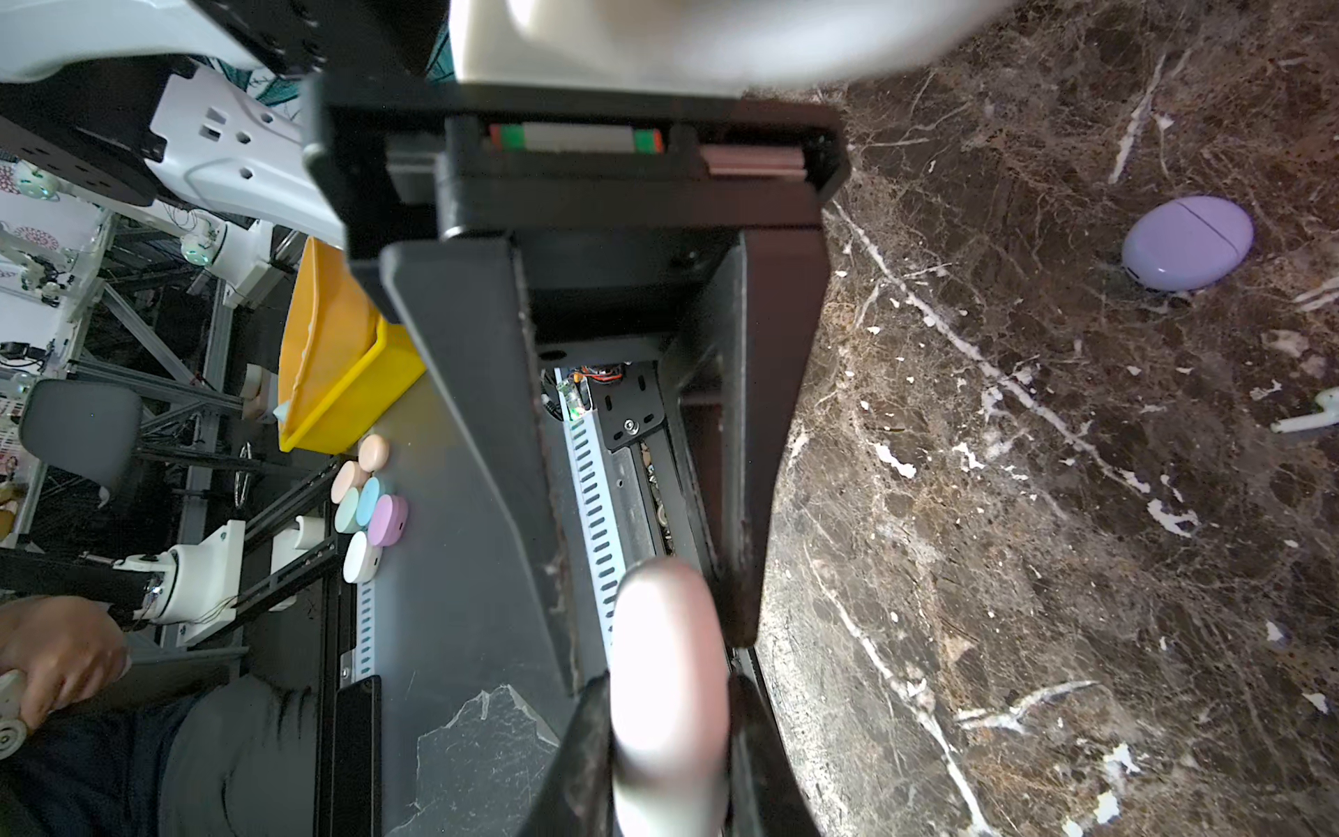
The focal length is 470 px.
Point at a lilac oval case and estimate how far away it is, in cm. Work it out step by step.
Location: (1188, 242)
Opposite edges: (1169, 202), (1206, 284)
Size in the image = √((1206 − 1169)² + (284 − 202)²) = 90 px
Physical size ≈ 4.8 cm
Distance from the camera = focal length × physical size ÷ size in the image = 470 × 4.8 ÷ 90 = 25.1 cm
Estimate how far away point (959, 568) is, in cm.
29.4
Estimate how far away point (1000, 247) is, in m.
0.322
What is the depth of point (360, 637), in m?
0.579
